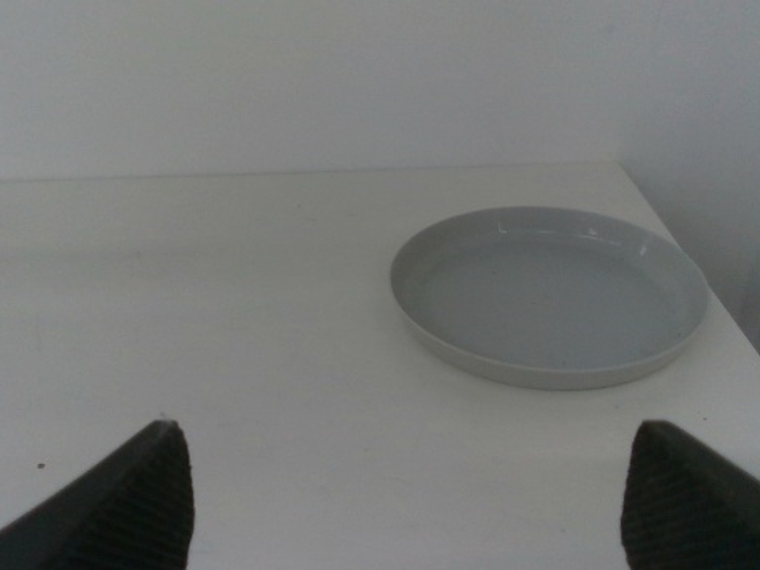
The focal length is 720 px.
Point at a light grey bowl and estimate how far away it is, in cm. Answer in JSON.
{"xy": [551, 298], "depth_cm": 43.8}
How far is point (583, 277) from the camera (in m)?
0.46
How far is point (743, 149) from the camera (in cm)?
61.7
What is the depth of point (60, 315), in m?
0.44
